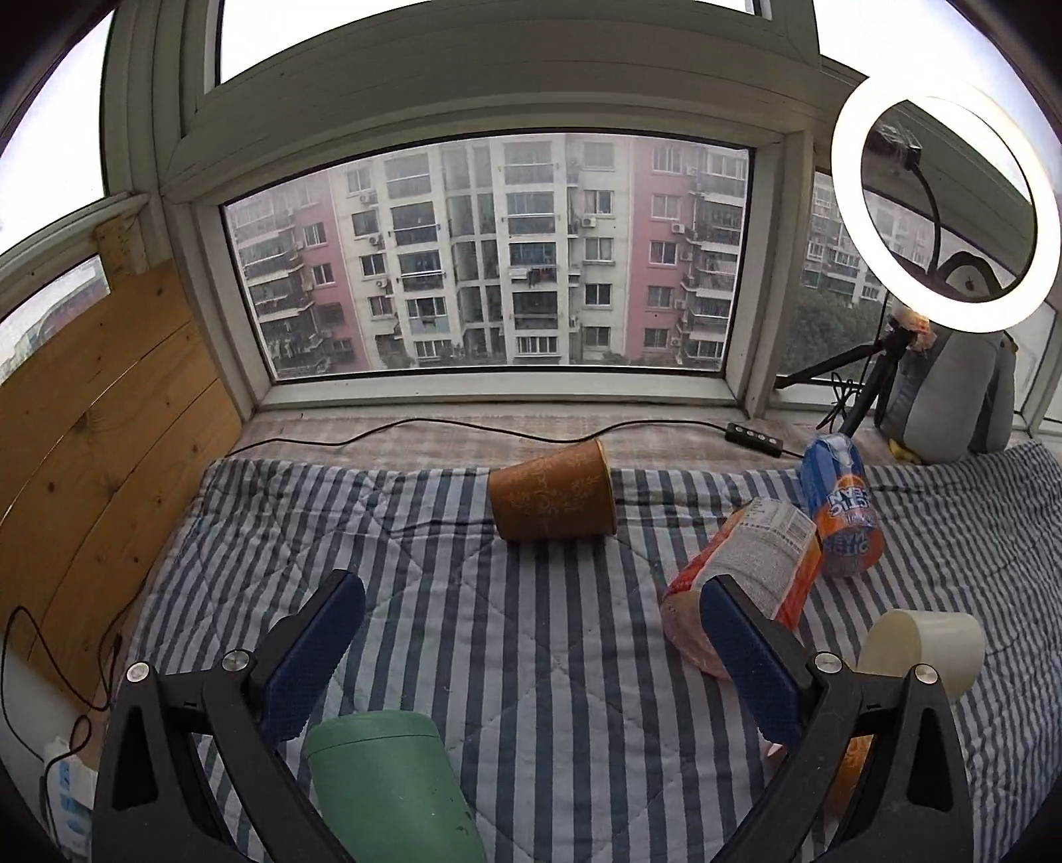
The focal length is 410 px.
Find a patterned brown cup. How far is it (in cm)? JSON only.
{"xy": [551, 492], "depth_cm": 27.6}
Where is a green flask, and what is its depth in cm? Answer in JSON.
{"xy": [391, 784], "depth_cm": 12.9}
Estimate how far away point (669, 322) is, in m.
0.44
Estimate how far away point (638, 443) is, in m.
0.42
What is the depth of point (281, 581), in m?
0.28
